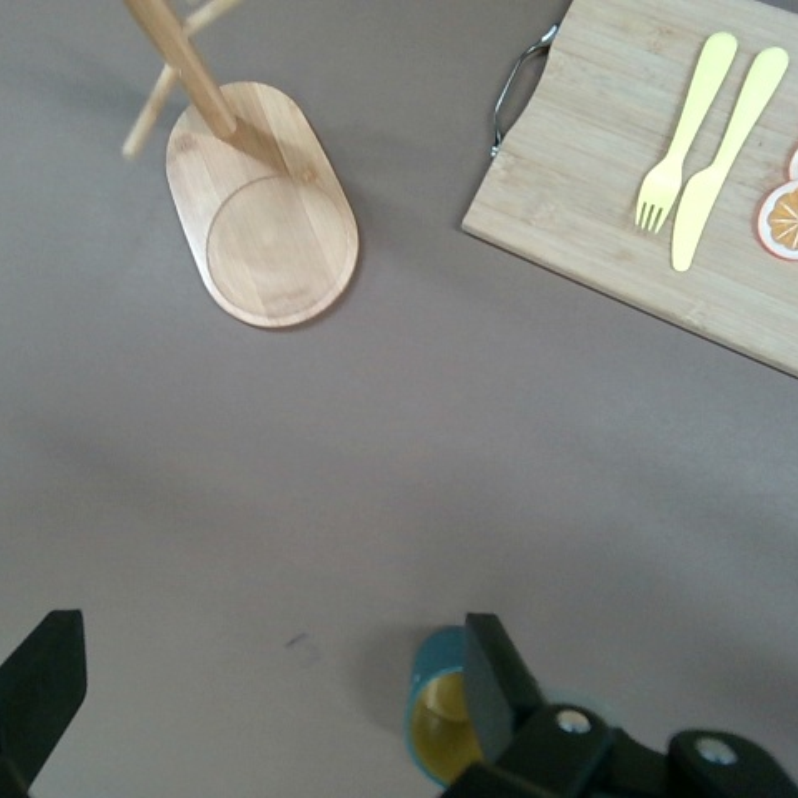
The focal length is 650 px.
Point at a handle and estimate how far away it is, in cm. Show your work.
Pixel: (720, 45)
Opposite edges: (671, 155), (727, 32)
Size in pixels = √((727 - 671)² + (155 - 32)²) = 135 px
True size ≈ 9.9 cm
Distance = focal length · true size / size in pixels = 650 · 9.9 / 135 = 47.7 cm
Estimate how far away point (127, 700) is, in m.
0.548
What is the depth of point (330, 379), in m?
0.534
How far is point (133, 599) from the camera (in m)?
0.552
